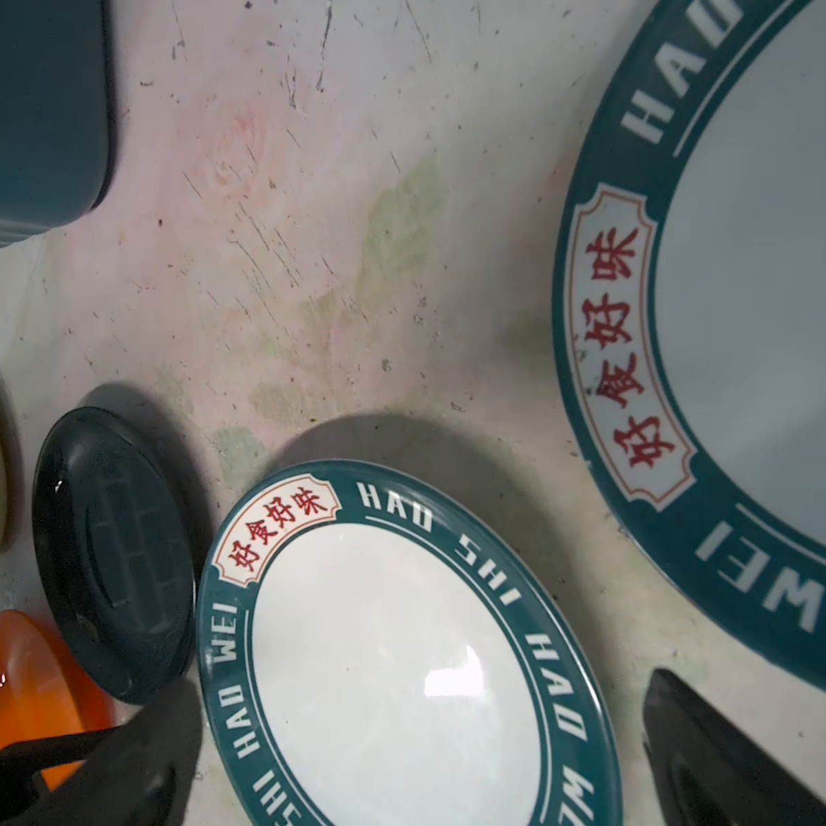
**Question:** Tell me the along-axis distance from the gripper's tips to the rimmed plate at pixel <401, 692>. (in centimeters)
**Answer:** 5.9

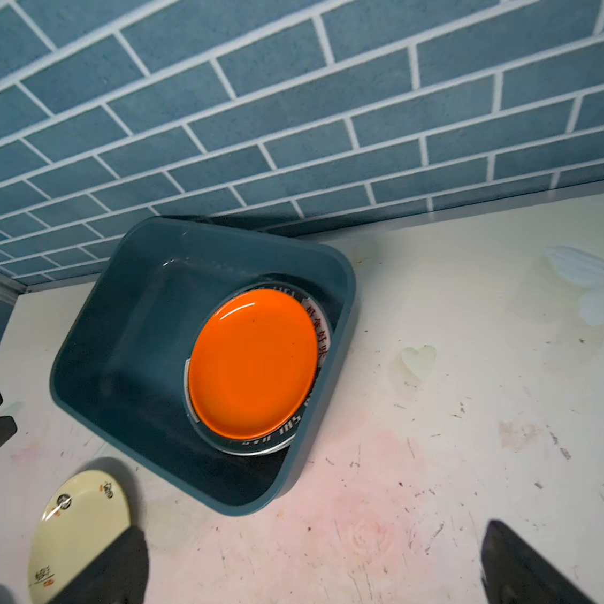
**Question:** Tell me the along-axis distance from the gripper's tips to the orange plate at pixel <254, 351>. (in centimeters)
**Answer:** 28.6

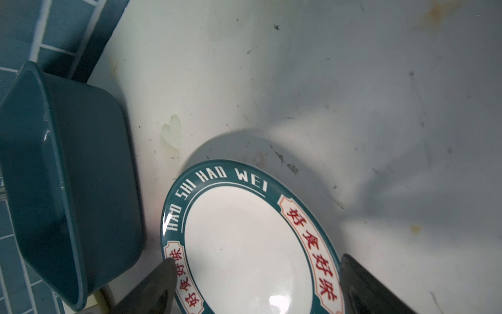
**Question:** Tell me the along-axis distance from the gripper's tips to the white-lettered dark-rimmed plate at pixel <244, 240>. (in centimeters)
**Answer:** 4.9

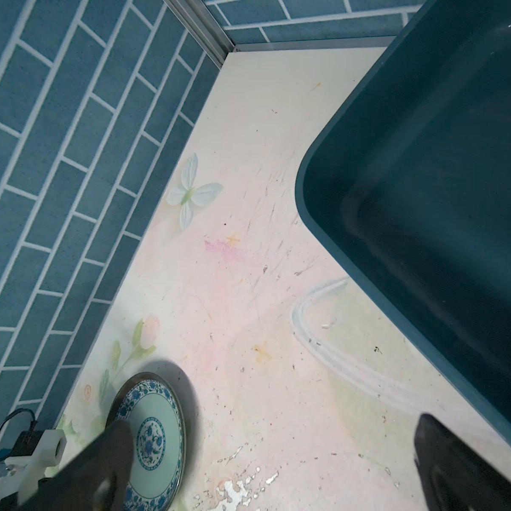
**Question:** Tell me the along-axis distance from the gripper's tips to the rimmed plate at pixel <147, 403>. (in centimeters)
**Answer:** 19.3

